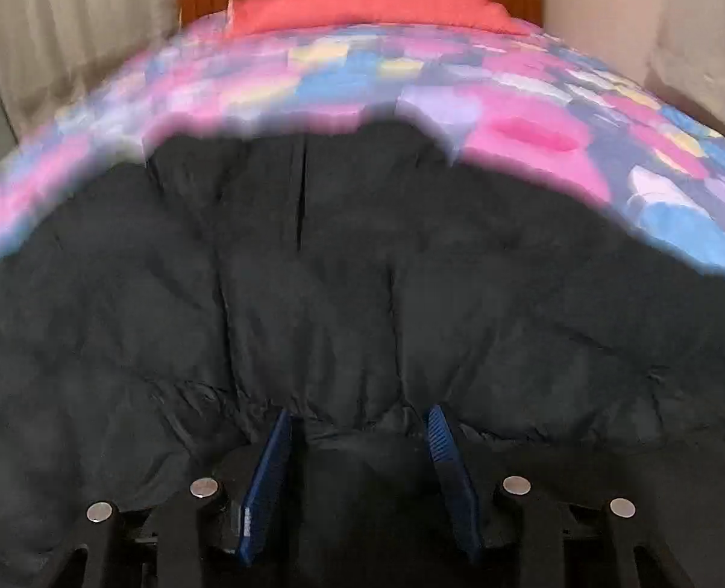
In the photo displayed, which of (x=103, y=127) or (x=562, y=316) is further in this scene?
(x=103, y=127)

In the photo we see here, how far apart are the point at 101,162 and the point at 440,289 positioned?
1.262 feet

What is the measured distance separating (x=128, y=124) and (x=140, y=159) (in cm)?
28.7

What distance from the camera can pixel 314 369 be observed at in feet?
0.39

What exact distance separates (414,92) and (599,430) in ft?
1.14

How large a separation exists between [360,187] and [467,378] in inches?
4.32

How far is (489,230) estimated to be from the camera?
0.15 metres

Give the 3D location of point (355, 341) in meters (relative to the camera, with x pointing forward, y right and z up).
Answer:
(0.122, -0.002, -0.016)

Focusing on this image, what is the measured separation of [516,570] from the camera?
0.143 feet

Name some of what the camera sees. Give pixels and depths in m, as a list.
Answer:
- black jacket (357, 296): 0.132 m

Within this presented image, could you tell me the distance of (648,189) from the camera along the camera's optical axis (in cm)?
23.1

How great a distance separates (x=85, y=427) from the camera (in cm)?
10.4

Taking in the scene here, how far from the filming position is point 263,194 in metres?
0.18

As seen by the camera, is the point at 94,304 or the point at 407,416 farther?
the point at 94,304

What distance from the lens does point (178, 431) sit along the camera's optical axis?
10.7 centimetres

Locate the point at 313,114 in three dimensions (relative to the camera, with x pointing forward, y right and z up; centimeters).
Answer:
(30.9, -4.5, 16.7)

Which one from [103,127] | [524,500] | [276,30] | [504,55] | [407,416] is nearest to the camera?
[524,500]

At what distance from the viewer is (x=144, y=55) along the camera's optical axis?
925mm
